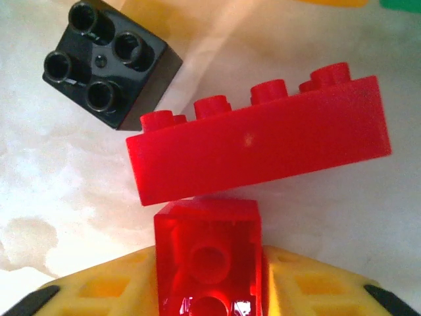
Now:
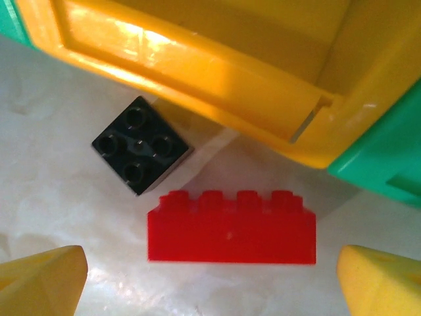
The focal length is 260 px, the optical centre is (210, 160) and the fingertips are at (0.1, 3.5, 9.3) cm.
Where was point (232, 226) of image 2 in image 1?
[249, 128]
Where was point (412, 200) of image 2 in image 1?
out of view
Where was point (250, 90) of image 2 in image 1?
out of view
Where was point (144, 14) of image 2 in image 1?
out of view
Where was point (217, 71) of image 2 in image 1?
out of view
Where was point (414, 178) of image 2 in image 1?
out of view
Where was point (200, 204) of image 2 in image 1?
[198, 114]
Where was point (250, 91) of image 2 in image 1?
out of view
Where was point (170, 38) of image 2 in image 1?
out of view
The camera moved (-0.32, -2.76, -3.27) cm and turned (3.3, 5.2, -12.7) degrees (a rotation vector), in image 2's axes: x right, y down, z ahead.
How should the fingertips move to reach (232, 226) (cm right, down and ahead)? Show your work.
In image 1: (249, 128)
Lens distortion: small
Without the rotation = (249, 128) rotated by (-3.3, -5.2, 12.7) degrees = (230, 150)
Shift in y = 150 − 226 = -76 px
Pixels from centre = 150 − 160 = -10 px
Depth = (focal length × move down − pixels from centre × move ahead) ÷ shift = (260 × (-2.76) − (-10) × (-3.27)) ÷ (-76) = (-717.6 − 32.7) ÷ (-76) = -750.3 ÷ (-76) = 9.9 cm
Right of the camera = (x − centre x) × depth ÷ focal length = (232 − 210) × 9.9 ÷ 260 = 0.8 cm
Down from the camera = (y − centre y) × depth ÷ focal length = (226 − 160) × 9.9 ÷ 260 = 2.5 cm
Offset = (right, down, depth) − fingertips = (0.8, 2.5, 9.9) − (0.1, 3.5, 9.3) = (0.7, -1.0, 0.6) cm
Would the fingertips close on that exact spot? maybe
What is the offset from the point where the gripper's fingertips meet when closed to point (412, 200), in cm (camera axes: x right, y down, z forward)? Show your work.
In image 1: out of view, so can't triangulate
Depth by eye ≈ 8.9 cm
Right of the camera = (x − centre x) × depth ÷ focal length = (412 − 210) × 8.9 ÷ 260 = 6.9 cm
Down from the camera = (y − centre y) × depth ÷ focal length = (200 − 160) × 8.9 ÷ 260 = 1.4 cm
Offset = (right, down, depth) − fingertips = (6.9, 1.4, 8.9) − (0.1, 3.5, 9.3) = (6.8, -2.1, -0.4) cm
Would the fingertips close on that exact spot? no
